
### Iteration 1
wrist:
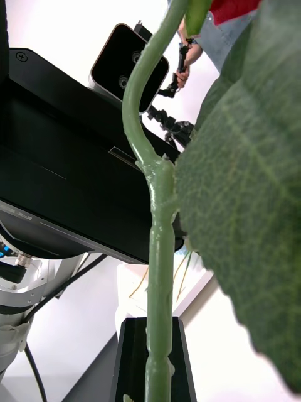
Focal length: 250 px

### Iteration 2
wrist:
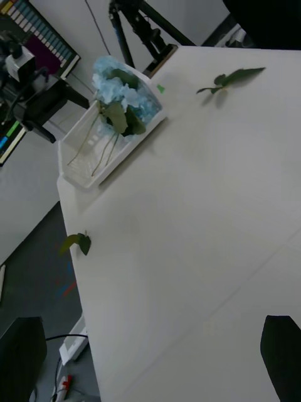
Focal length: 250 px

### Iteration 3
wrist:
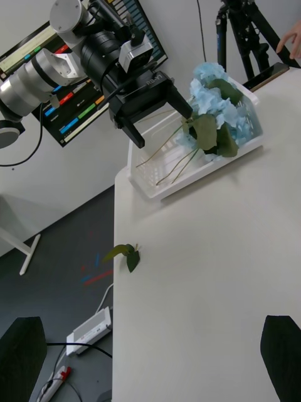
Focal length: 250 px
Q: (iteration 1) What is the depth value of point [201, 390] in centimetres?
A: 39 centimetres
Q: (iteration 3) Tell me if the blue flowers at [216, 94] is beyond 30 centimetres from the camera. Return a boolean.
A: true
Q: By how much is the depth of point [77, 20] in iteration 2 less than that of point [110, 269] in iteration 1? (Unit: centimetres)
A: 44 centimetres
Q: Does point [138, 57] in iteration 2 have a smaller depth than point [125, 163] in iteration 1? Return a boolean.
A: false
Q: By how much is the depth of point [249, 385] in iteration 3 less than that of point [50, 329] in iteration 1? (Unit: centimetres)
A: 205 centimetres
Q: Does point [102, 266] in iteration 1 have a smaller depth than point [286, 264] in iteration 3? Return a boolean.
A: false
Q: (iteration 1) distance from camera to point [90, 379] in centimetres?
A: 234 centimetres
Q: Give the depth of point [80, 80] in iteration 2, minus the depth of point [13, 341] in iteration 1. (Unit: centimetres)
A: 192 centimetres
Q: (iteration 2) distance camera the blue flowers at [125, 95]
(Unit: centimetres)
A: 66 centimetres
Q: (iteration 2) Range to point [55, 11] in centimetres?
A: 189 centimetres
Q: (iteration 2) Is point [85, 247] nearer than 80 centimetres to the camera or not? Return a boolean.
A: true
